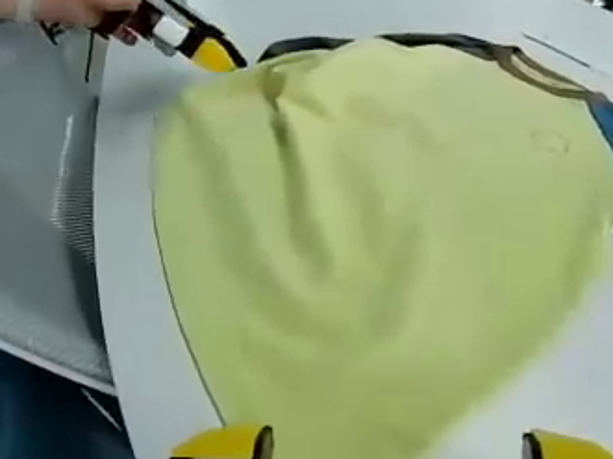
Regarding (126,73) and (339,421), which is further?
(126,73)

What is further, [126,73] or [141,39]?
[141,39]

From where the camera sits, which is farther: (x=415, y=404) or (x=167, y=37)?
(x=167, y=37)

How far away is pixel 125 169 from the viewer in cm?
30.8

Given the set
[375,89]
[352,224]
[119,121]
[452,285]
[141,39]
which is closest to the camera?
[452,285]

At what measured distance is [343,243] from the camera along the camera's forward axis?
0.681 feet

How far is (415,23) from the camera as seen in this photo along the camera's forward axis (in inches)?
19.68

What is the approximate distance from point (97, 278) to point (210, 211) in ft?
0.288

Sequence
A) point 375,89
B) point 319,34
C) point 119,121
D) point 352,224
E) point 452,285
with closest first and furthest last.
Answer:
point 452,285 → point 352,224 → point 375,89 → point 119,121 → point 319,34

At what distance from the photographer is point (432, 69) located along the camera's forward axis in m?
0.353

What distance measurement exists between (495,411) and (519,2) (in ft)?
2.730

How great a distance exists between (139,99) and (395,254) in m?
0.366

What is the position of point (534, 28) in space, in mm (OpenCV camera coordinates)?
(345, -336, 493)

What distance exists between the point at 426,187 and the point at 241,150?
0.452 ft

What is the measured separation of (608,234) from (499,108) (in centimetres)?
15.4

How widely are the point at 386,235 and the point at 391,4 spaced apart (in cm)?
55.5

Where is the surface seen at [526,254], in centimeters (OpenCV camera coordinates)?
(11.7, 1.3, 18.6)

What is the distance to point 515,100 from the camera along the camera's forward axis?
304 mm

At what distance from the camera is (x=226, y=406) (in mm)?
156

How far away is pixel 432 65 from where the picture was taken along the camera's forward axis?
14.14 inches

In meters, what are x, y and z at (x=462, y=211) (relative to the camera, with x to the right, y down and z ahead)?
(0.089, -0.011, 0.214)

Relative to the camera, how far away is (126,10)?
33.3cm

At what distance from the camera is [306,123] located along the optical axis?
0.966ft
